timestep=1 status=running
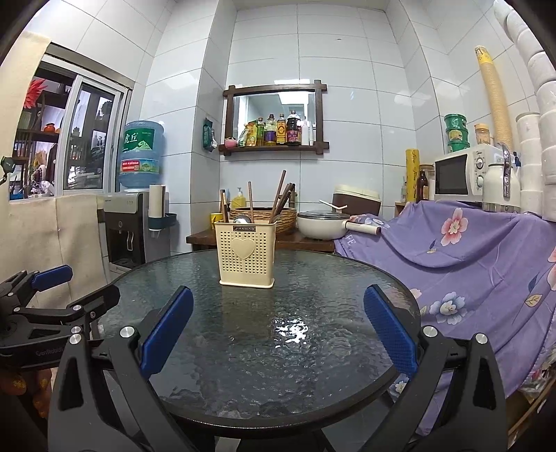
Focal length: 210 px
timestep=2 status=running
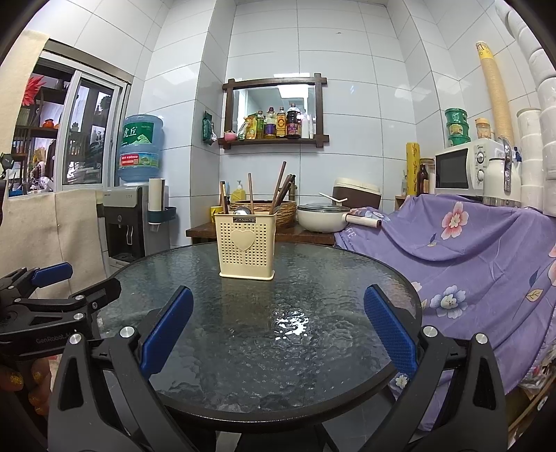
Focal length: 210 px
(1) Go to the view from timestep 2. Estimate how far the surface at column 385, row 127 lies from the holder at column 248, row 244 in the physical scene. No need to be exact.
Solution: approx. 54 inches
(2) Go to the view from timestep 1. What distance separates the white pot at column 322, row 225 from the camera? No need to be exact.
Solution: approx. 40 inches
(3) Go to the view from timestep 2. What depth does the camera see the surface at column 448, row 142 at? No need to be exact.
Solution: approx. 34 inches
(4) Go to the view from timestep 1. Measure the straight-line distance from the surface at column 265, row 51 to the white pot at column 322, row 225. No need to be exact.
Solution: approx. 59 inches
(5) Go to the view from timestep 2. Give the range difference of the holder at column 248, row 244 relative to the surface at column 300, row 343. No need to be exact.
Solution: approx. 8 inches
